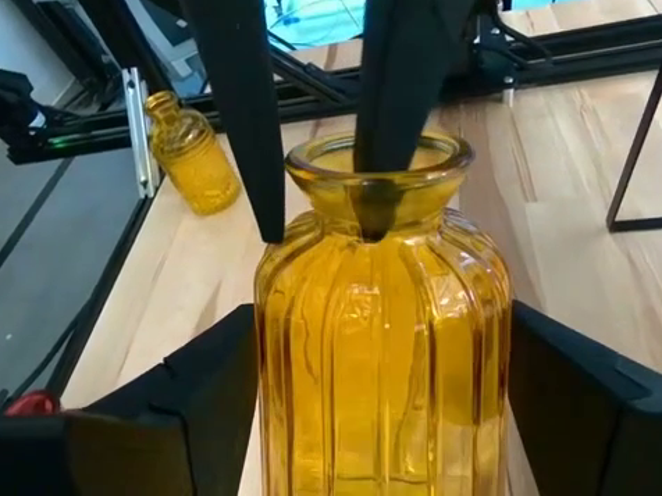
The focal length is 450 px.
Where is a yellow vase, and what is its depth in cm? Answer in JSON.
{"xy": [383, 313], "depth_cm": 8.0}
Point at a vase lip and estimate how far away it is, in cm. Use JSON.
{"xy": [317, 174], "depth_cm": 8.0}
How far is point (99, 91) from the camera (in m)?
2.714
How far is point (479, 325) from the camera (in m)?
0.084
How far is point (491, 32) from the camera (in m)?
0.510
